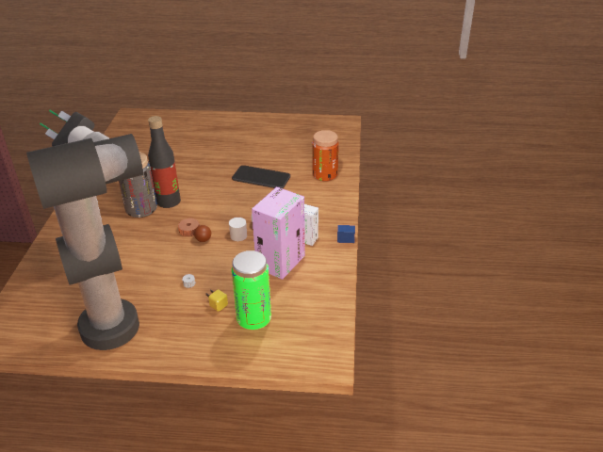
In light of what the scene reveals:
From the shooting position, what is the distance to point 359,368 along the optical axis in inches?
82.82

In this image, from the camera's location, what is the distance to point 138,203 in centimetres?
152.7

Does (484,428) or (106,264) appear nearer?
(106,264)

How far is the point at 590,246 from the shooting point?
8.462 feet

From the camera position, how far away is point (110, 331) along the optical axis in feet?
4.004

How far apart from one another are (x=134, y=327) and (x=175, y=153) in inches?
26.70

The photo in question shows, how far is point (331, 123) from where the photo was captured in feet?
6.278

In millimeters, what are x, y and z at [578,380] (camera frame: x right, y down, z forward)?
(887, 495, 2056)

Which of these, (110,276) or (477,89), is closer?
(110,276)

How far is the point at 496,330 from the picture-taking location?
7.307 feet

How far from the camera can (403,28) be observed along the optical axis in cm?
441.7

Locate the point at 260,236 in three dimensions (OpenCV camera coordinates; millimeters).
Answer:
(-86, 23, 1343)

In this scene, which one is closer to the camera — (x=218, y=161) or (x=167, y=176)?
(x=167, y=176)

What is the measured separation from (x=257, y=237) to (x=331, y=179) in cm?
38.9

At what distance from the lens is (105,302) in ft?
3.892

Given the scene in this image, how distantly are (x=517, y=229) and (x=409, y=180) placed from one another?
54.4 centimetres

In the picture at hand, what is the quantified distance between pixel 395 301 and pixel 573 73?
2.288 meters
